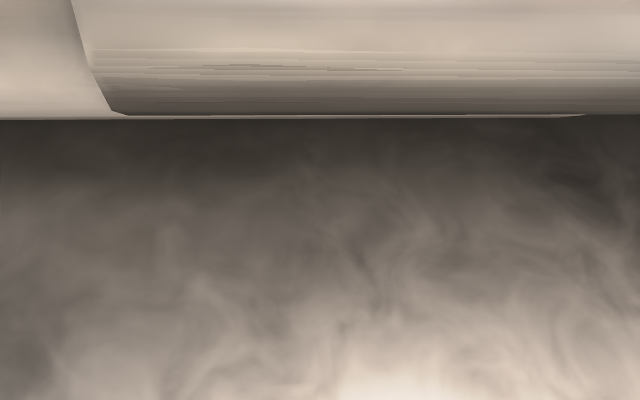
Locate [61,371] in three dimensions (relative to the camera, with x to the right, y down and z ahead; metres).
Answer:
(-0.153, 0.101, 0.294)

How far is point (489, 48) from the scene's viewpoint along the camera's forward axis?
25.5 cm

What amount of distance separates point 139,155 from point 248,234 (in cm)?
11.0

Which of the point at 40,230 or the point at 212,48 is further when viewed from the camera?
the point at 40,230

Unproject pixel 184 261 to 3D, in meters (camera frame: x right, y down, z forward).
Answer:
(-0.093, 0.042, 0.341)

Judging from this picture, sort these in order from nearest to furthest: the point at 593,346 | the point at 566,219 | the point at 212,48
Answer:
1. the point at 212,48
2. the point at 593,346
3. the point at 566,219

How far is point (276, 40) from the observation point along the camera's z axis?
0.238m

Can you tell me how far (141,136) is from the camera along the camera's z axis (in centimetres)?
39.5

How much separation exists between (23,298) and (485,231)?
1.058 feet

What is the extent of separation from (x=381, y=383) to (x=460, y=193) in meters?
0.165

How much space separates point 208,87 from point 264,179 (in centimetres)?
13.3

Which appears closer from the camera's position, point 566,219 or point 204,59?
point 204,59

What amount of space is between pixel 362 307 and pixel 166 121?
0.712ft

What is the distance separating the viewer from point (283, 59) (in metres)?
0.245

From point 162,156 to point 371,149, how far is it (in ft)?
0.548

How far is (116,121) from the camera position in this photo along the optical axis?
1.314ft

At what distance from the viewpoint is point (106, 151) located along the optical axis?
0.383 metres

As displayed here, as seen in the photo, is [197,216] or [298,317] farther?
[197,216]

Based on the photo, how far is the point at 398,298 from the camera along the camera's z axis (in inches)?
13.47

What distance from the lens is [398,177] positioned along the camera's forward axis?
0.399 metres

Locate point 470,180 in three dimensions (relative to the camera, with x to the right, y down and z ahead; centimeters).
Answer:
(12.2, -1.6, 40.5)

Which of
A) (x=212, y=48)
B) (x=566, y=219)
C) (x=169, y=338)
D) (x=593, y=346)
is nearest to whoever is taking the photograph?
(x=212, y=48)

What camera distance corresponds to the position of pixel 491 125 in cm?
44.1
